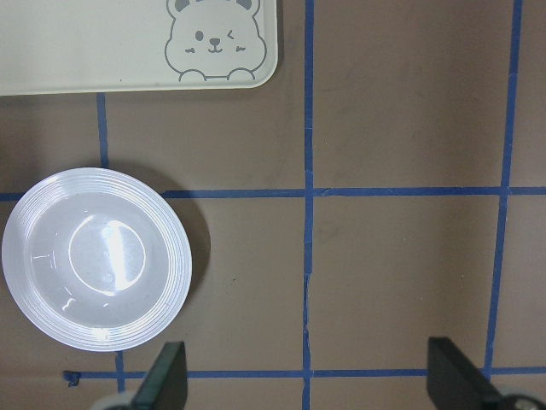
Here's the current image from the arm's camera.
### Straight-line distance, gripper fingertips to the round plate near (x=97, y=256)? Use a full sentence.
Measured at the fingertips, my distance to the round plate is 0.403 metres.

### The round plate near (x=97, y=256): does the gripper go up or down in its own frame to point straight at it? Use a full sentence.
To aim directly at the round plate near (x=97, y=256), the end effector must shift, in its own frame, down.

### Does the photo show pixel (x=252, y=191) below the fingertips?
No.

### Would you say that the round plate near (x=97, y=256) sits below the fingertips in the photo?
No.

